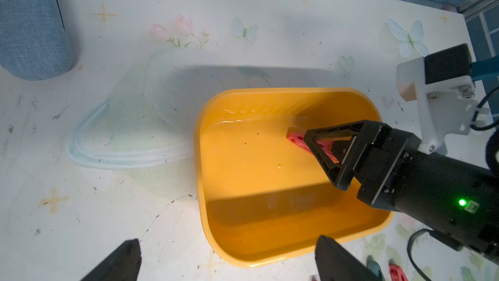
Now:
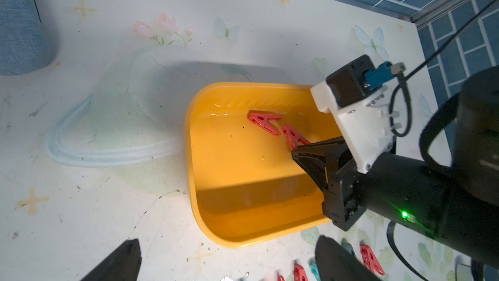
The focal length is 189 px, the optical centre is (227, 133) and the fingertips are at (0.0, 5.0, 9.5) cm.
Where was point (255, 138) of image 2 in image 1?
[271, 145]
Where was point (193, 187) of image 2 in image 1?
[202, 197]
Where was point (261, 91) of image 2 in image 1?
[278, 97]
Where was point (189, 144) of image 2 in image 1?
[199, 152]
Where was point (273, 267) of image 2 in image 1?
out of view
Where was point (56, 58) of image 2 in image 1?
[77, 63]
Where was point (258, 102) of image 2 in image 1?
[274, 108]
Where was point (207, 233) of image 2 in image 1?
[216, 248]
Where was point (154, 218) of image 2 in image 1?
[166, 222]
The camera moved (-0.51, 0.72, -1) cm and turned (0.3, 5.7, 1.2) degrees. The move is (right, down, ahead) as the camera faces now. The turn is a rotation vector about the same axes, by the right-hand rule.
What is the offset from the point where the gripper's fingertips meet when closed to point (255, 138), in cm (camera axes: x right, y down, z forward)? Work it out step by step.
In image 1: (271, 145)
Lens distortion: small
Without the rotation = (271, 145) rotated by (-0.3, -5.7, -1.2) degrees = (252, 145)
Disparity in y = 145 - 138 = 7 px, too small to triangulate
Depth by eye ≈ 28.5 cm
Right of the camera = (x - centre x) * depth / focal length = (255 - 227) * 28.5 / 189 = 4.2 cm
Down from the camera = (y - centre y) * depth / focal length = (138 - 133) * 28.5 / 189 = 0.8 cm
Offset = (right, down, depth) - fingertips = (4.2, 0.8, 28.5) - (0.0, 5.0, 9.5) = (4.2, -4.2, 19.0) cm
Is that point where the fingertips would close? no
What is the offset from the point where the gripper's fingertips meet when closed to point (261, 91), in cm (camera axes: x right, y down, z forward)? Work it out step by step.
In image 1: (278, 97)
Lens distortion: small
Without the rotation = (278, 97) rotated by (-0.3, -5.7, -1.2) degrees = (258, 98)
Disparity in y = 98 - 91 = 7 px, too small to triangulate
Depth by eye ≈ 24.4 cm
Right of the camera ≈ 4.4 cm
Down from the camera ≈ -5.0 cm
Offset = (right, down, depth) - fingertips = (4.4, -5.0, 24.4) - (0.0, 5.0, 9.5) = (4.4, -10.0, 14.9) cm
Is that point where the fingertips would close? no
